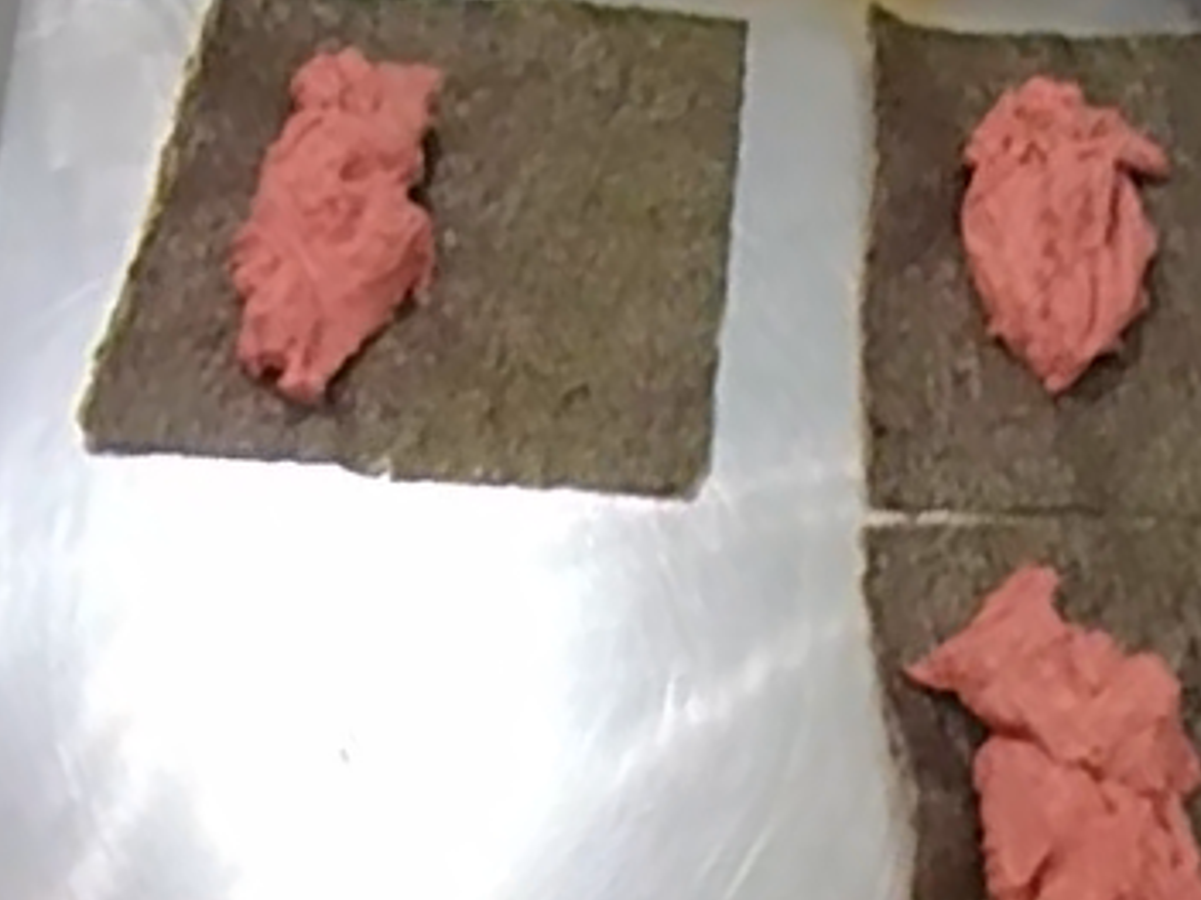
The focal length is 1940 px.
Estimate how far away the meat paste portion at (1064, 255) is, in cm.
62.3
